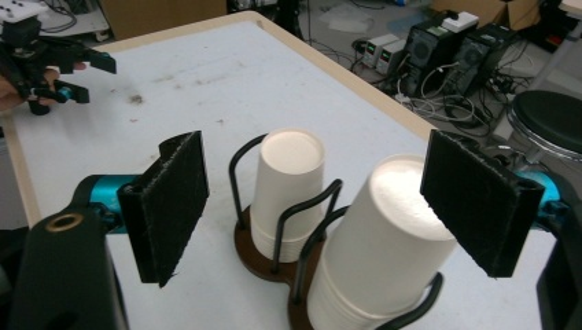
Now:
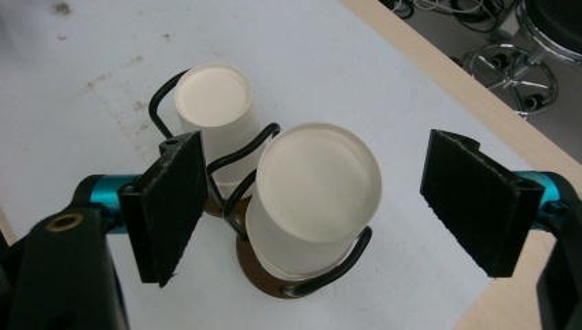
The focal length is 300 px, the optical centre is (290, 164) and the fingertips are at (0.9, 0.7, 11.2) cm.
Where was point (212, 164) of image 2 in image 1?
[287, 211]
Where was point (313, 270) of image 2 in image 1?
[393, 308]
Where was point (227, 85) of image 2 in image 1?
[303, 144]
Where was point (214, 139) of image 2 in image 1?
[291, 186]
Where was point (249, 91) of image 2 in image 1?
[322, 150]
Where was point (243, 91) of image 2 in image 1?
[316, 150]
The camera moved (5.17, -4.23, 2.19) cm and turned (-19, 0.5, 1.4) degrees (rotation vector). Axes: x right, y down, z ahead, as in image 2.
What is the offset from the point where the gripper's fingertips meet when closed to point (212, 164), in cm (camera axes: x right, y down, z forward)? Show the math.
Same point in image 1: (287, 211)
Lens distortion: small
Without the rotation = (287, 211) rotated by (19, -0.5, -1.4) degrees = (284, 111)
Shift in x = 284 − 212 = 72 px
Pixels from centre = 284 − 290 = -6 px
Depth = (focal length × move right − pixels from centre × move ahead) ÷ shift = (300 × 5.17 − (-6) × 2.19) ÷ 72 = (1551 − (-13.14)) ÷ 72 = 1564.14 ÷ 72 = 21.7 cm
Right of the camera = (x − centre x) × depth ÷ focal length = (212 − 290) × 21.7 ÷ 300 = -5.6 cm
Down from the camera = (y − centre y) × depth ÷ focal length = (164 − 164) × 21.7 ÷ 300 = 0.0 cm
From the fingertips = (right, down, depth) − fingertips = (-5.6, 0.0, 21.7) − (0.9, 0.7, 11.2) = (-6.5, -0.7, 10.5) cm
Would the fingertips close on that exact spot? no
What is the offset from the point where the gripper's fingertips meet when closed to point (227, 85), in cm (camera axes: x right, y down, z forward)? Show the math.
Same point in image 1: (303, 144)
Lens distortion: small
Without the rotation = (303, 144) rotated by (19, -0.5, -1.4) degrees = (299, 38)
Shift in x = 299 − 227 = 72 px
Pixels from centre = 299 − 290 = 9 px
Depth = (focal length × move right − pixels from centre × move ahead) ÷ shift = (300 × 5.17 − 9 × 2.19) ÷ 72 = (1551 − 19.71) ÷ 72 = 1531.29 ÷ 72 = 21.3 cm
Right of the camera = (x − centre x) × depth ÷ focal length = (227 − 290) × 21.3 ÷ 300 = -4.5 cm
Down from the camera = (y − centre y) × depth ÷ focal length = (85 − 164) × 21.3 ÷ 300 = -5.6 cm
From the fingertips = (right, down, depth) − fingertips = (-4.5, -5.6, 21.3) − (0.9, 0.7, 11.2) = (-5.4, -6.3, 10.1) cm
Would the fingertips close on that exact spot? no
